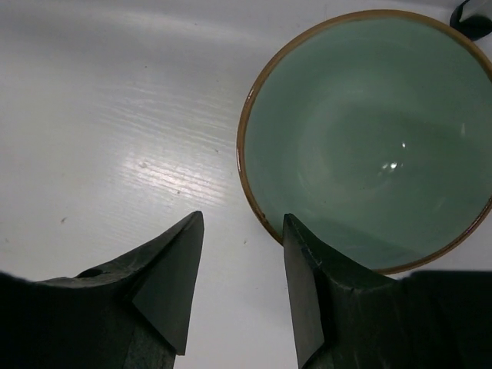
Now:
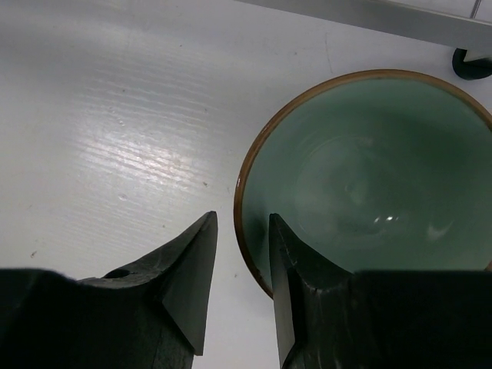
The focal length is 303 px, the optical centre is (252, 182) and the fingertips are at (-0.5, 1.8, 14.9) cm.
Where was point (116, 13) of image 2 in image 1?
[140, 0]
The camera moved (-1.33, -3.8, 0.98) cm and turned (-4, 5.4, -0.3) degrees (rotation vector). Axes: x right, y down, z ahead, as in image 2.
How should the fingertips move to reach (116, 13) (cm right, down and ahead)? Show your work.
Match in image 1: (140, 0)
Lens distortion: small
With the camera's turn undone = (140, 0) rotated by (4, -5.4, 0.3) degrees = (101, -39)
Parallax in y = -39 - 13 = -52 px
Pixels from centre = -39 - 182 = -221 px
Depth = (focal length * move down - pixels from centre * move ahead) / parallax = (303 * (-3.8) - (-221) * 0.98) / (-52) = (-1151.4 - (-216.58)) / (-52) = -934.82 / (-52) = 18.0 cm
Right of the camera = (x - centre x) * depth / focal length = (116 - 252) * 18.0 / 303 = -8.1 cm
Down from the camera = (y - centre y) * depth / focal length = (13 - 182) * 18.0 / 303 = -10.0 cm
From the fingertips = (right, down, depth) - fingertips = (-8.1, -10.0, 18.0) - (-0.5, 1.8, 14.9) = (-7.6, -11.8, 3.1) cm
Between the fingers? no
